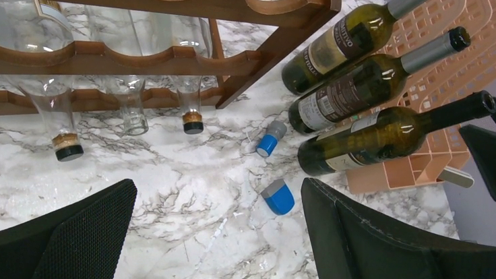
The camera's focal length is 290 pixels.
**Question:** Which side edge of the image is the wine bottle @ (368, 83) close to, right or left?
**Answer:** right

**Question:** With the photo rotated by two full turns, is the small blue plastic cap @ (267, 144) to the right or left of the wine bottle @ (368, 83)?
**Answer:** left

